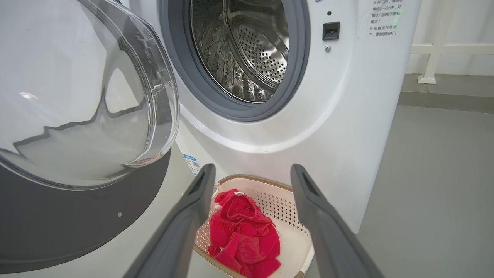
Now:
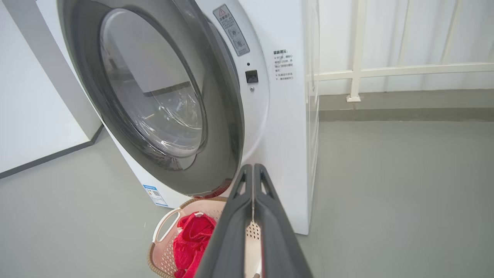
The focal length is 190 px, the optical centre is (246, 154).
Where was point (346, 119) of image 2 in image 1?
[413, 104]
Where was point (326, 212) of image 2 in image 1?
[381, 210]
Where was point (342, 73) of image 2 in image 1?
[419, 46]
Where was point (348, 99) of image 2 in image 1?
[420, 79]
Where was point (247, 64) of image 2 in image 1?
[328, 13]
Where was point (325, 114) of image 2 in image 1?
hidden
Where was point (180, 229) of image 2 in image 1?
[217, 205]
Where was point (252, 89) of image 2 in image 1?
[328, 49]
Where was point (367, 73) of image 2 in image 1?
[451, 50]
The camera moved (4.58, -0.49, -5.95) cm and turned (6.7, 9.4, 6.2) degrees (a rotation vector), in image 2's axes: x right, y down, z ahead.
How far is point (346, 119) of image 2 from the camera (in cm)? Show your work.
Same point in image 1: (413, 104)
Lens distortion: too large to triangulate
Depth by eye: about 110.3 cm
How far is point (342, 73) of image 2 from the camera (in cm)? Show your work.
Same point in image 1: (419, 46)
Lens distortion: too large to triangulate
Depth by eye: about 111.0 cm
